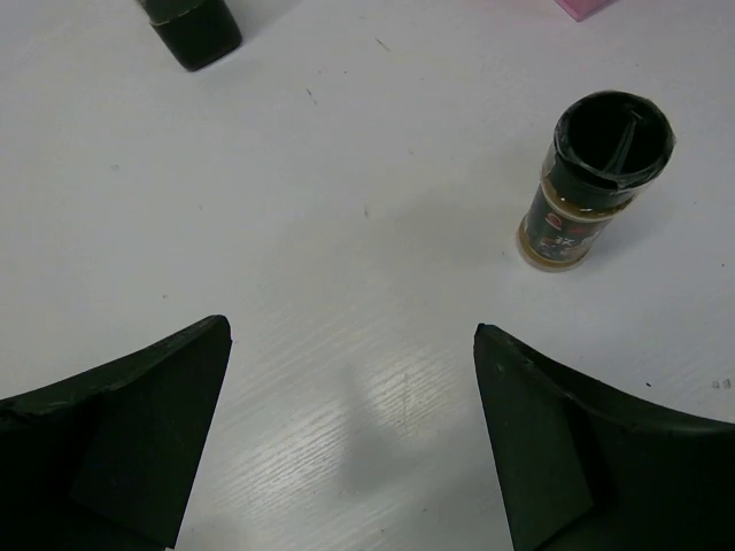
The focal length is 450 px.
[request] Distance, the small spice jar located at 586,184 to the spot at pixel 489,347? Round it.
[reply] About 8 centimeters, straight-line.
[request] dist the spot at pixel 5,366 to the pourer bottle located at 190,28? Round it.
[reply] Somewhere around 26 centimeters.
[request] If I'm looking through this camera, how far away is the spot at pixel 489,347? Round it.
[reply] That's 13 centimeters.
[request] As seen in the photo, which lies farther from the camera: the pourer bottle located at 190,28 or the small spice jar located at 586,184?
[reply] Probably the pourer bottle.
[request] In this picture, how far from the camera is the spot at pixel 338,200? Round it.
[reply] It's roughly 29 centimeters from the lens.
